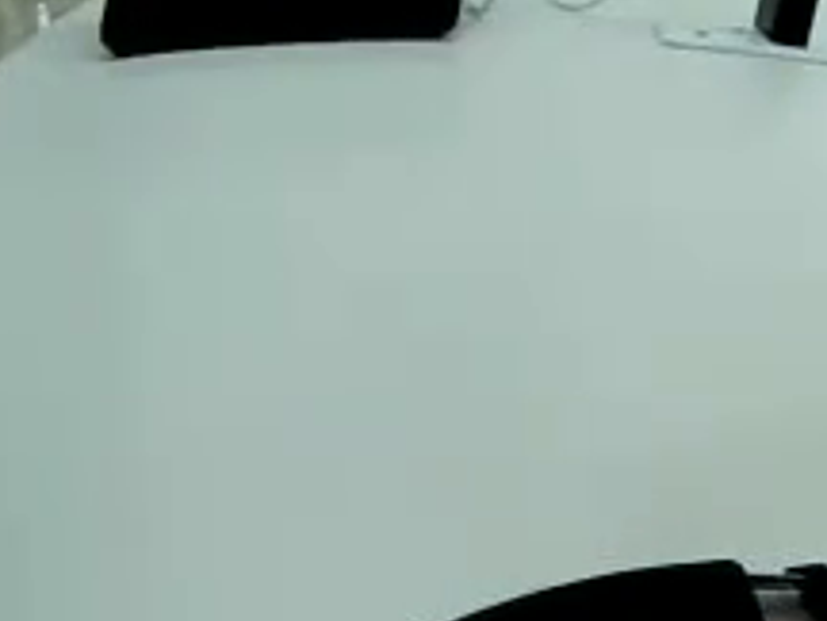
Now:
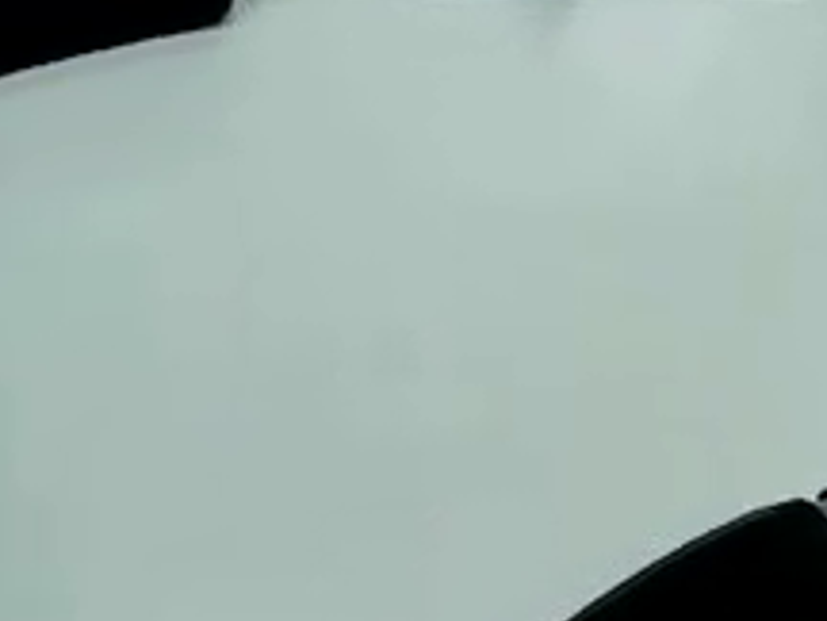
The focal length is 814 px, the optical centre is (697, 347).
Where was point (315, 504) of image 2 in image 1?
[388, 494]
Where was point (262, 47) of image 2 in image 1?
[482, 66]
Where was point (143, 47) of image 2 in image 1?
[367, 47]
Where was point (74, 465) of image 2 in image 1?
[180, 402]
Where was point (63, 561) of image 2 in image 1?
[138, 482]
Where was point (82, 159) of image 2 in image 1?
[279, 135]
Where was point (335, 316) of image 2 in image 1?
[469, 326]
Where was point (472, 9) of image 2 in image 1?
[697, 64]
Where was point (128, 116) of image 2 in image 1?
[333, 106]
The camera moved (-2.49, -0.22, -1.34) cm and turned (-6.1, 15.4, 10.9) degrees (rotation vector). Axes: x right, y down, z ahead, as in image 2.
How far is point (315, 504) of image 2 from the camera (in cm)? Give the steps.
Match in image 1: (388, 494)
Lens distortion: too large to triangulate
Depth: about 17.9 cm
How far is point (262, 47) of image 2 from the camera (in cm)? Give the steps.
Match in image 1: (482, 66)
Lens distortion: too large to triangulate
Depth: about 36.7 cm
